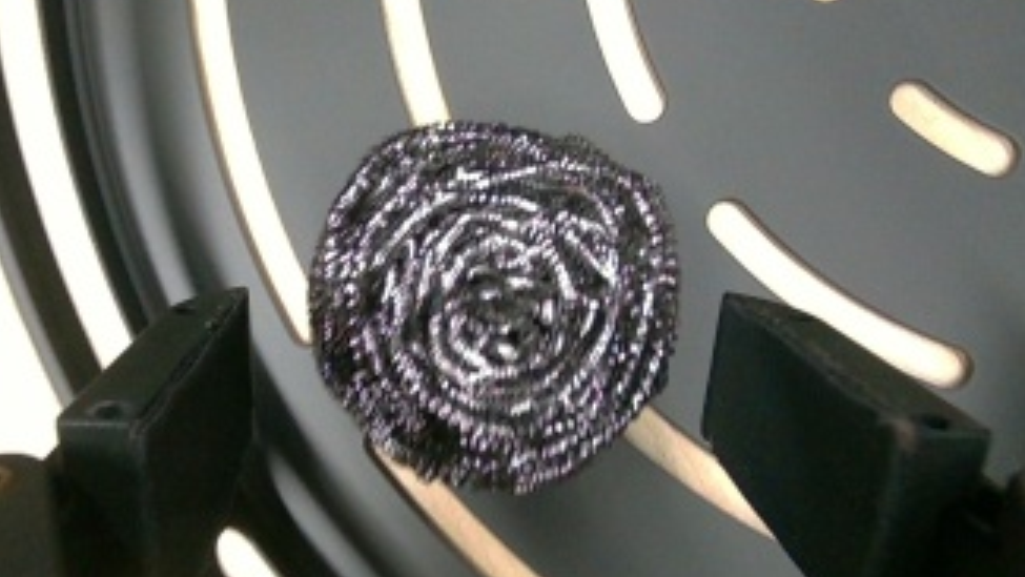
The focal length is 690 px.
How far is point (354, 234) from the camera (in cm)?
10.9
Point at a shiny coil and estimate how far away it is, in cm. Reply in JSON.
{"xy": [493, 269], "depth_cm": 10.4}
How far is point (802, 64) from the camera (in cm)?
13.4
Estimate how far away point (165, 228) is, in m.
0.145
